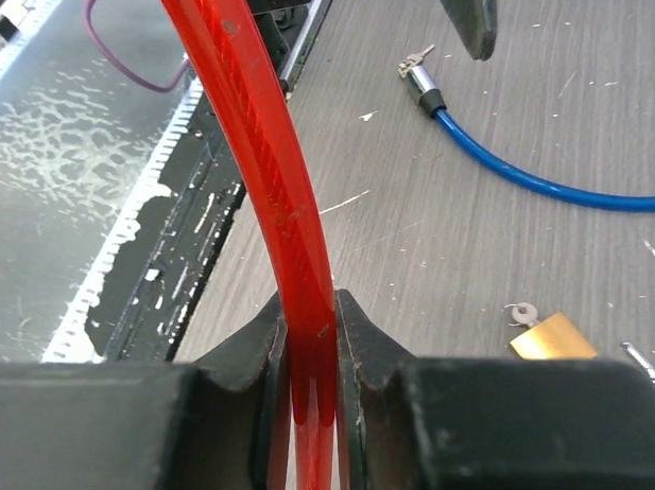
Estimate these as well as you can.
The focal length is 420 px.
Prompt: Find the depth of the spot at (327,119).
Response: About 469 millimetres.

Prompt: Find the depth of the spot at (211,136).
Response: About 485 millimetres.

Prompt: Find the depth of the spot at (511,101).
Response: About 433 millimetres.

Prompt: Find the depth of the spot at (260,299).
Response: About 387 millimetres.

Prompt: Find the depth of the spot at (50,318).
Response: About 417 millimetres.

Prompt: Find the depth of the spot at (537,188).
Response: About 378 millimetres.

